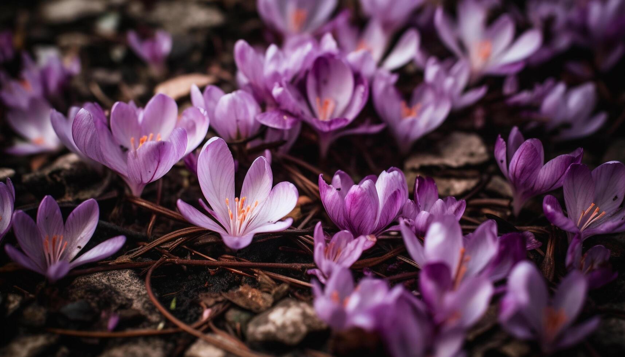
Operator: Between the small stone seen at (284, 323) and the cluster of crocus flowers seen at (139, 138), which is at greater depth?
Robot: The cluster of crocus flowers
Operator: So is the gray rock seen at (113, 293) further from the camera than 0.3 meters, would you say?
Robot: No
